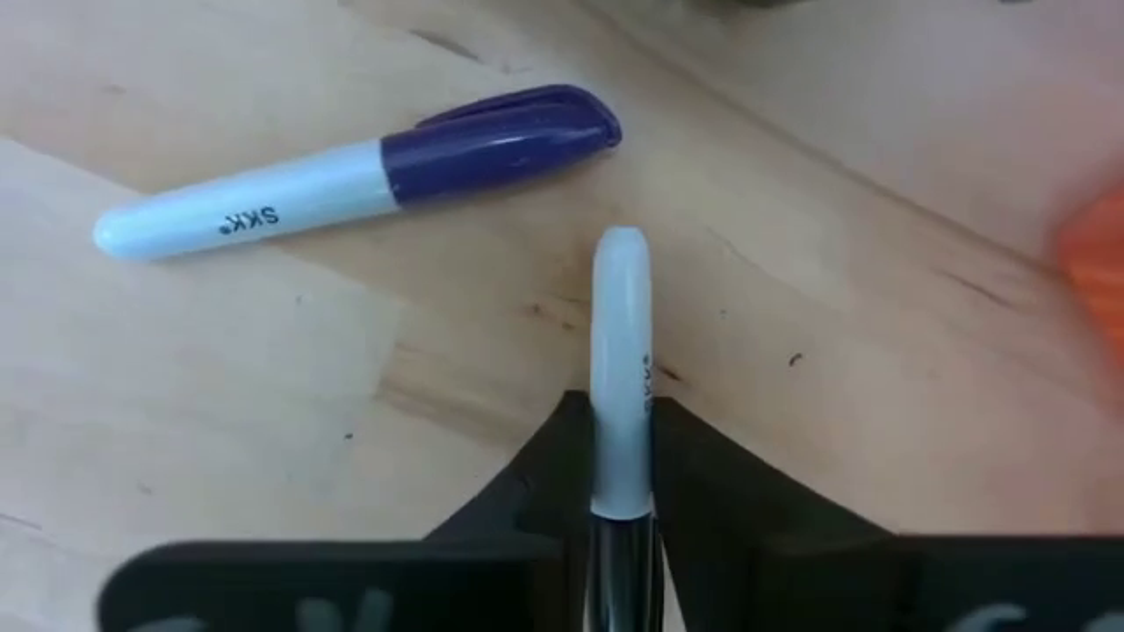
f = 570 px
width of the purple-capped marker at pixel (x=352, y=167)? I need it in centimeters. Best guess: 1.1 cm.
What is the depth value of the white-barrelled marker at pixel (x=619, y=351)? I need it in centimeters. About 9.0 cm from the camera.
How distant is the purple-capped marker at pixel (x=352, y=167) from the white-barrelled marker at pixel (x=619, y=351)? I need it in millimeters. My estimate is 50 mm.
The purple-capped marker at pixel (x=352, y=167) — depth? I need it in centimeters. Maybe 8.7 cm.
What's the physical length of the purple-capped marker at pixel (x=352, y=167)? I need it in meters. Roughly 0.085 m.
